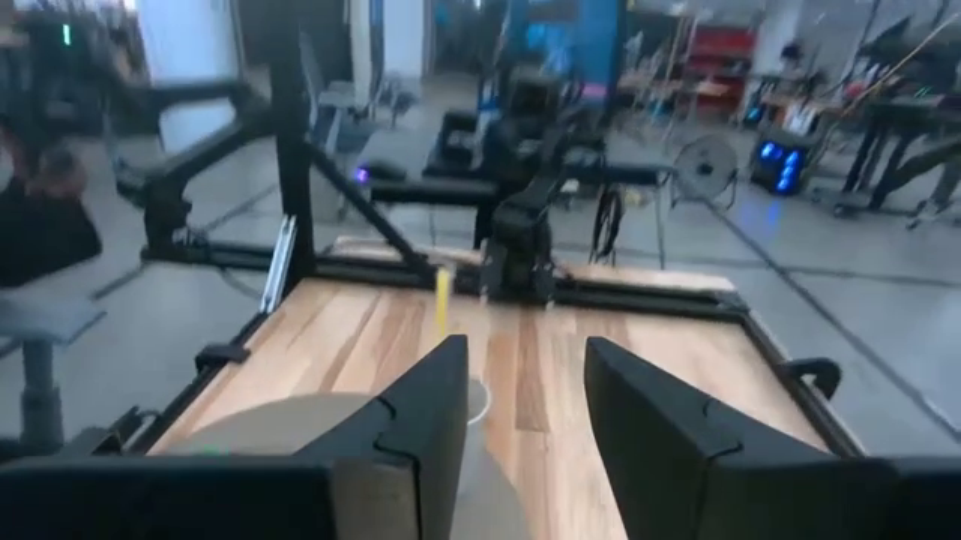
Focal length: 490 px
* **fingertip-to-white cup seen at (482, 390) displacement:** left: 1.0 cm, down: 19.6 cm and forward: 27.4 cm
